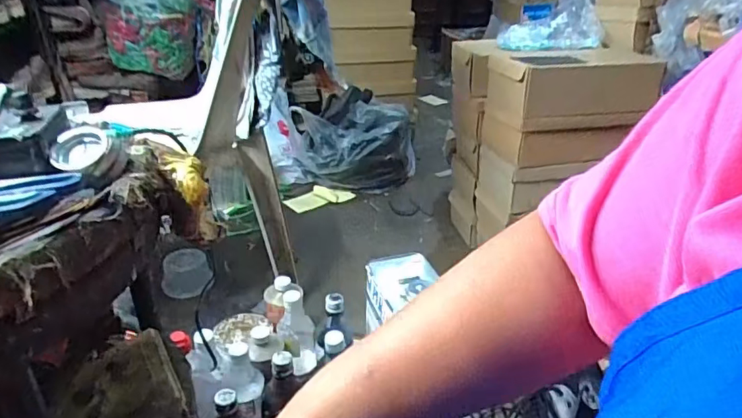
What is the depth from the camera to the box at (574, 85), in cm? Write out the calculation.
Edge pixels: (486, 90), (660, 90)
True size across the view: about 37.8 cm
Size in the image = 660 - 486 = 174 px
Focal length: about 530 px
Depth = focal length * true size / size in the image = 530 * 37.8 / 174 = 115.1 cm
